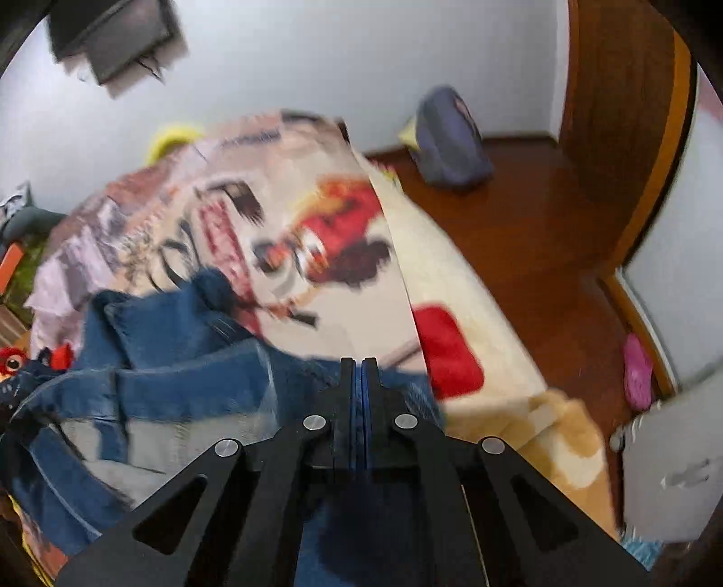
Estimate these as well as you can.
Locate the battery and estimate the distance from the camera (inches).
I'd need a view that shows the battery, and this one doesn't.
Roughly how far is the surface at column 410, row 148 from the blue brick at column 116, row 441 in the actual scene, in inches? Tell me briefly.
I don't see the blue brick anywhere in the frame.
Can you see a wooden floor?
Yes
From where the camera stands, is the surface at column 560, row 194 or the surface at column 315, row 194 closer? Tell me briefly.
It's the surface at column 315, row 194.
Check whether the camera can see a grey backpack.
Yes
